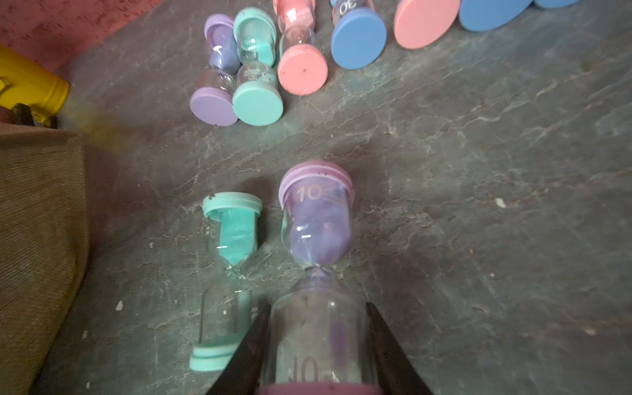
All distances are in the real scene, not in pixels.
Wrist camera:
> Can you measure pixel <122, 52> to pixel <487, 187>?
They're about 565 mm apart.
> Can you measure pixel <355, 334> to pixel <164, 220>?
They're about 228 mm apart.
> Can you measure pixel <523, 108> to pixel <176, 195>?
They're about 299 mm apart.
